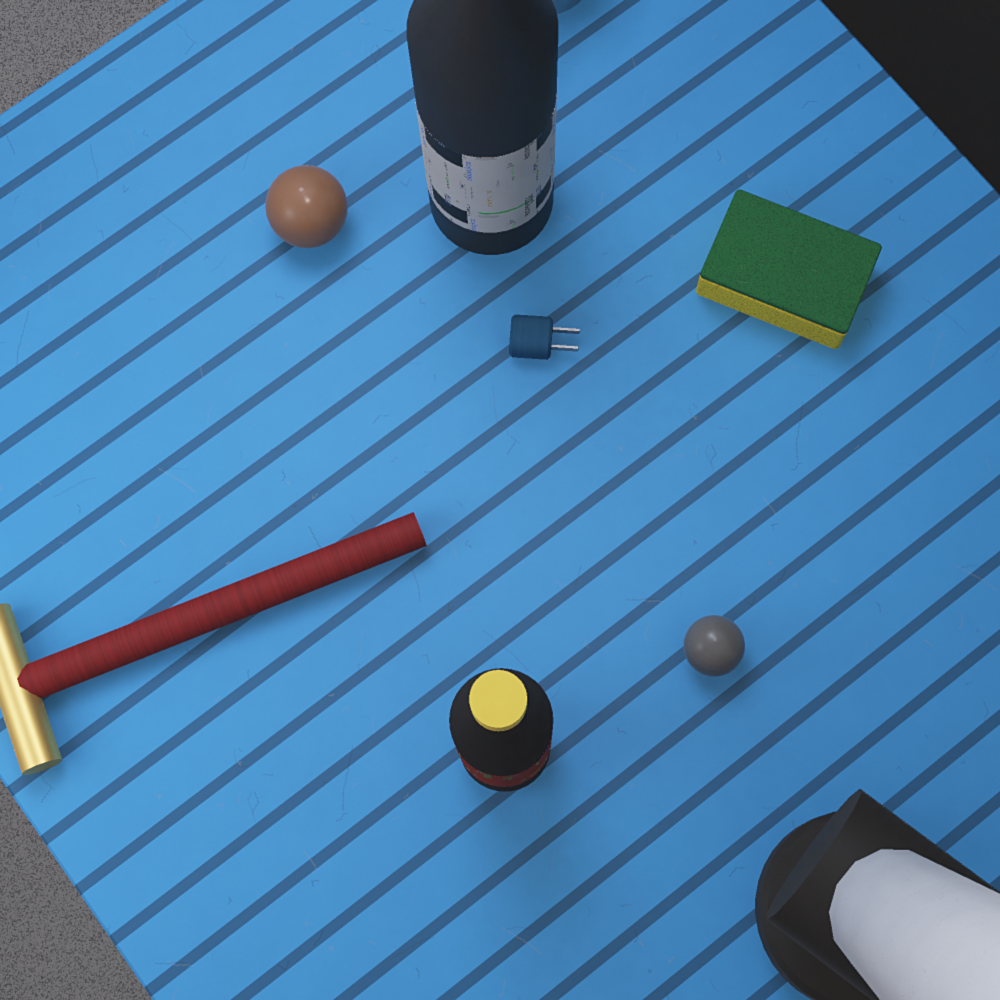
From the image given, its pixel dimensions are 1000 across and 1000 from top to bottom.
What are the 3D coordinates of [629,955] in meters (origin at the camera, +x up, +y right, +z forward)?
(-0.288, 0.082, 1.072)

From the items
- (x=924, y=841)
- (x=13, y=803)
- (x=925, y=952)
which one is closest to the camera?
(x=925, y=952)

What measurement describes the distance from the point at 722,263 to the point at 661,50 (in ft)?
0.615

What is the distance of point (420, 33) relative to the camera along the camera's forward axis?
0.960m

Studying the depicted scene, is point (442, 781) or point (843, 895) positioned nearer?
point (843, 895)

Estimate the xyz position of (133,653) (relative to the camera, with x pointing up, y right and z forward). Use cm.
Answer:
(-10.0, -23.9, 110.4)

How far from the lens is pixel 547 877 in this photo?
42.72 inches

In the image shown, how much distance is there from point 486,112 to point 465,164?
7.4 centimetres

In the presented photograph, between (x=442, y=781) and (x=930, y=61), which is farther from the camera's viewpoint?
(x=930, y=61)

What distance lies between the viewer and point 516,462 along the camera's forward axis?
3.783 feet

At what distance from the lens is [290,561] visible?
3.670 feet

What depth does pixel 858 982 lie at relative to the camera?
948 millimetres

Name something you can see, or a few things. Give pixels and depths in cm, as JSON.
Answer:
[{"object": "hammer", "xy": [172, 631], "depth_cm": 110.4}]

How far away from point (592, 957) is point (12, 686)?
411mm

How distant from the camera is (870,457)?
115.0 cm

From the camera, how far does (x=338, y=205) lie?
45.50 inches

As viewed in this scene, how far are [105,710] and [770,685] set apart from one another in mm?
438

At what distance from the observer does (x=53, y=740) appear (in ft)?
3.596
